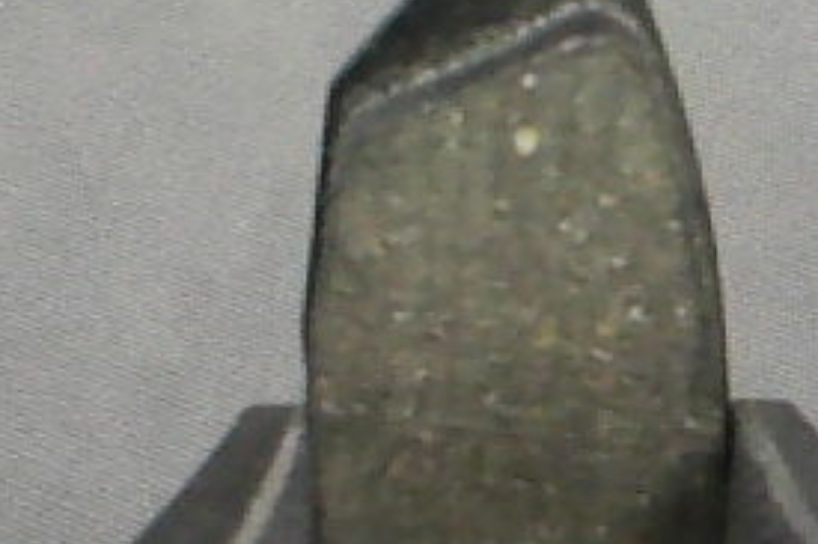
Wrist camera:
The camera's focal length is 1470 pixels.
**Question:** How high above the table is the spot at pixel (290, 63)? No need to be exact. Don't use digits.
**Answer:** zero millimetres

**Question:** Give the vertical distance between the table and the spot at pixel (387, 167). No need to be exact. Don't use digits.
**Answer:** three hundred sixty-seven millimetres

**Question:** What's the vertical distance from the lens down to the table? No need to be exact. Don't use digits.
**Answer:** four hundred sixty-six millimetres

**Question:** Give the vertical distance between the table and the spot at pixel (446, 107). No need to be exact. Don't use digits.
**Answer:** three hundred sixty-eight millimetres

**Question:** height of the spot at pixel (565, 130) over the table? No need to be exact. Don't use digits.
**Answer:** three hundred sixty-six millimetres

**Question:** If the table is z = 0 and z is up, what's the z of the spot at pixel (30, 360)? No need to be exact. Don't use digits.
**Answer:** zero millimetres

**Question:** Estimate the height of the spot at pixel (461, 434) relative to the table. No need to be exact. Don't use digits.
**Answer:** three hundred fifty-four millimetres

